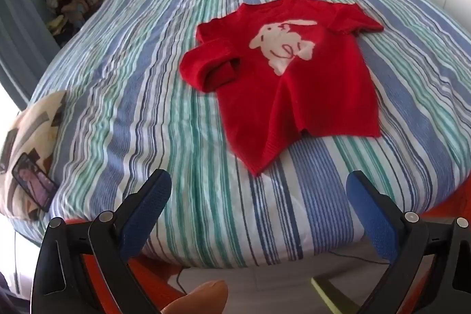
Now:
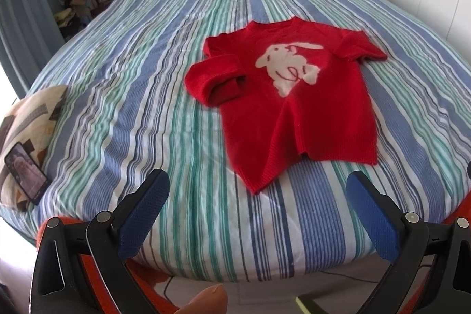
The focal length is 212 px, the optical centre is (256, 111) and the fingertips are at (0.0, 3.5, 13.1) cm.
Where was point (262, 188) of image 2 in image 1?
[264, 169]
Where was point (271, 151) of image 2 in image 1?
[270, 131]
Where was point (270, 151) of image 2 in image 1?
[269, 131]
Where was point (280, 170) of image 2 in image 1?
[280, 149]
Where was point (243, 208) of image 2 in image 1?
[245, 190]
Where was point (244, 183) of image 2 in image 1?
[245, 165]
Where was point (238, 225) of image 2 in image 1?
[242, 208]
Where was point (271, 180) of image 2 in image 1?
[272, 159]
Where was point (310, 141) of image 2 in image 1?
[309, 118]
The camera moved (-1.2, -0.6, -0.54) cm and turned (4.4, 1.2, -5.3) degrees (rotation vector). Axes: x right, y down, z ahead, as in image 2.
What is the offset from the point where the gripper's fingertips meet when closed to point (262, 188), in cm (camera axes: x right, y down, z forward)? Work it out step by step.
Same point in image 1: (264, 169)
Lens distortion: small
Without the rotation = (264, 169) rotated by (-4.4, -1.2, 5.3) degrees = (253, 187)
Disparity in x = 253 - 262 = -9 px, too small to triangulate
Estimated depth: about 27.2 cm
Right of the camera: about 0.8 cm
Down from the camera: about 10.3 cm
From the fingertips = (right, down, depth) - fingertips = (0.8, 10.3, 27.2) - (0.0, 3.5, 13.1) = (0.8, 6.8, 14.1) cm
If I closed now, would that point be between the fingertips? no
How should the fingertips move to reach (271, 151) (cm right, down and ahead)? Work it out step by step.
Same point in image 1: (270, 131)
Lens distortion: small
Without the rotation = (270, 131) rotated by (-4.4, -1.2, 5.3) degrees = (263, 149)
Disparity in x = 263 - 271 = -8 px, too small to triangulate
Estimated depth: about 30.5 cm
Right of the camera = (x - centre x) * depth / focal length = (271 - 256) * 30.5 / 212 = 2.2 cm
Down from the camera = (y - centre y) * depth / focal length = (151 - 111) * 30.5 / 212 = 5.8 cm
From the fingertips = (right, down, depth) - fingertips = (2.2, 5.8, 30.5) - (0.0, 3.5, 13.1) = (2.2, 2.3, 17.4) cm
If I closed now, would that point be between the fingertips? no
